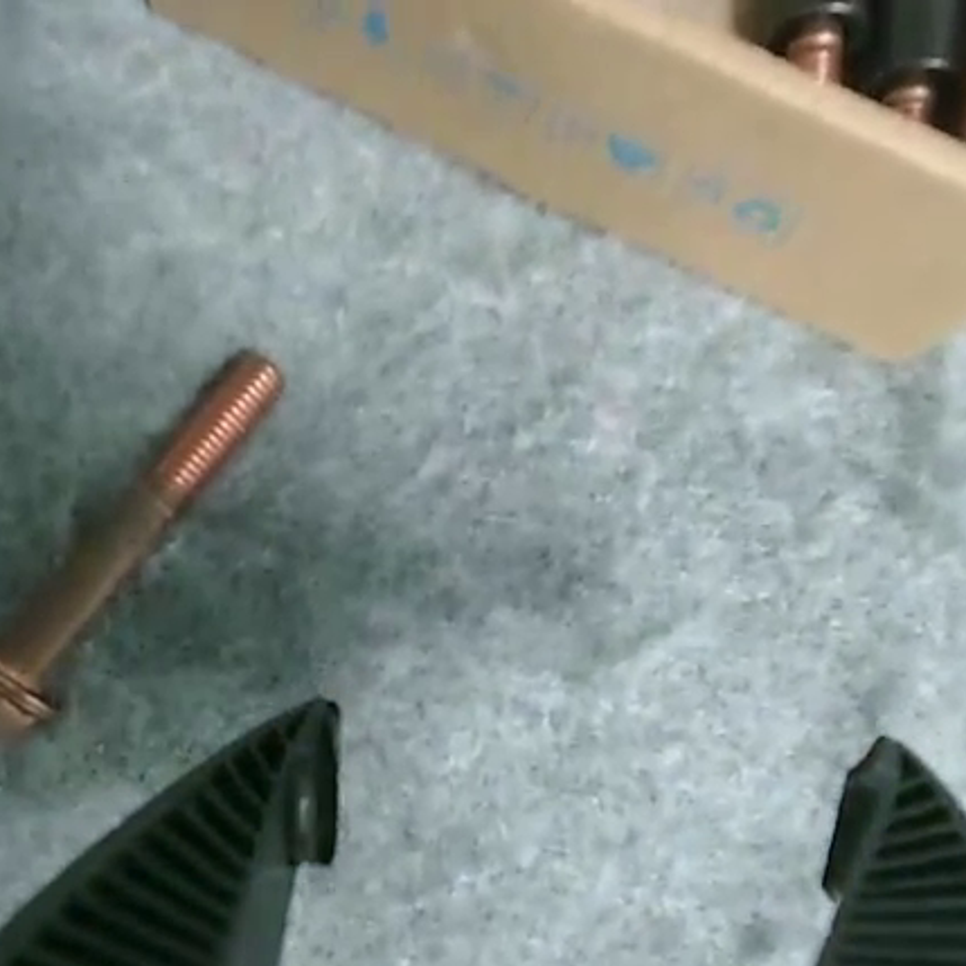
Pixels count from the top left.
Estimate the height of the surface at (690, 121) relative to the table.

3.6cm

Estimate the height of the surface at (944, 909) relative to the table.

7.6cm

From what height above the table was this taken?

16.9cm

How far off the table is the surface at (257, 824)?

6.0cm

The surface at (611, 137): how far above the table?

2.5cm

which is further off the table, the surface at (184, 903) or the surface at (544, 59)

the surface at (184, 903)

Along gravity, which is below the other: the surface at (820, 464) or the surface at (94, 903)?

the surface at (820, 464)

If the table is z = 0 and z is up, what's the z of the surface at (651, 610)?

0.0cm

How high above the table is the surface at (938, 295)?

2.4cm

